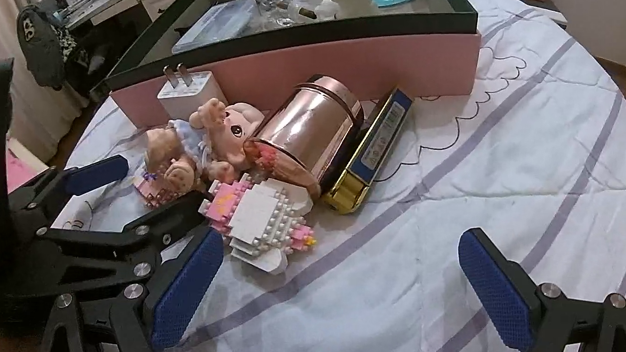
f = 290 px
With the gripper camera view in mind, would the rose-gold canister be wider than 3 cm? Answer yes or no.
yes
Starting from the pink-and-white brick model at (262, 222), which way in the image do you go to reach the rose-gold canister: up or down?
up
